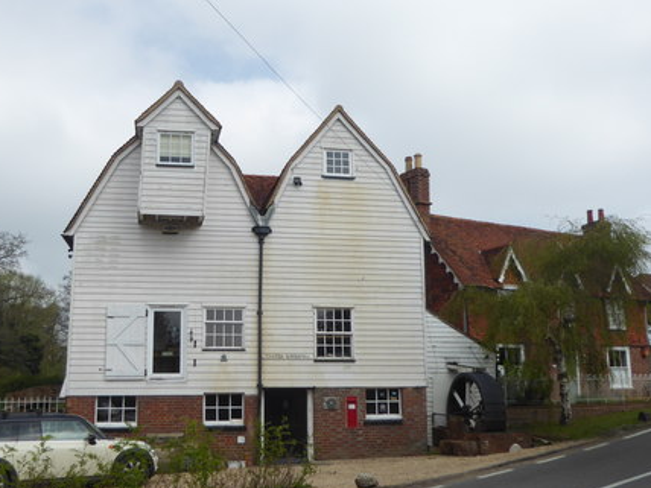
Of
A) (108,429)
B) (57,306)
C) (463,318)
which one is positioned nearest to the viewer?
(108,429)

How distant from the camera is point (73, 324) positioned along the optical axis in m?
17.4

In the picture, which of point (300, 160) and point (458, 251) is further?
point (458, 251)

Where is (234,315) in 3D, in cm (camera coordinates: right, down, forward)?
(-265, 209, 1887)

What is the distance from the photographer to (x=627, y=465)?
14975 millimetres

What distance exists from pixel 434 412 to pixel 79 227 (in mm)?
12605

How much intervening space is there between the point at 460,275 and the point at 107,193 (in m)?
14.0

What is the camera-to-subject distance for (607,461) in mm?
15895

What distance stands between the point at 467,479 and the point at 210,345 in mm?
7950

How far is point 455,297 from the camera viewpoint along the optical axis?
22.7 m

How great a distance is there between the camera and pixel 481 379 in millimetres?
20154

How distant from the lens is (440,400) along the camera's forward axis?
2201cm

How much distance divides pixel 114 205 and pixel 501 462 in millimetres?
12532

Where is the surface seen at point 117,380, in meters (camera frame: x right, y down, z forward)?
(-5.73, 3.78, 17.47)

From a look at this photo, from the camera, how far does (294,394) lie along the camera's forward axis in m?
19.8

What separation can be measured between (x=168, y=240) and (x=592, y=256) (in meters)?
13.5

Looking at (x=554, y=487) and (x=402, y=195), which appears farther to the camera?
(x=402, y=195)

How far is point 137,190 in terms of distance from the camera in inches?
735

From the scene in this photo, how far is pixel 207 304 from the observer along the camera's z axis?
61.0 ft

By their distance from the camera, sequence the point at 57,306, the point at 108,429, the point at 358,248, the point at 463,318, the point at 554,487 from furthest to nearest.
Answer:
the point at 57,306
the point at 463,318
the point at 358,248
the point at 108,429
the point at 554,487

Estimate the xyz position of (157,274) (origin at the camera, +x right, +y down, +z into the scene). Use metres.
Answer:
(-4.82, 0.87, 18.38)

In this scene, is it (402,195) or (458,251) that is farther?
(458,251)

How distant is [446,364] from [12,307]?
128 ft
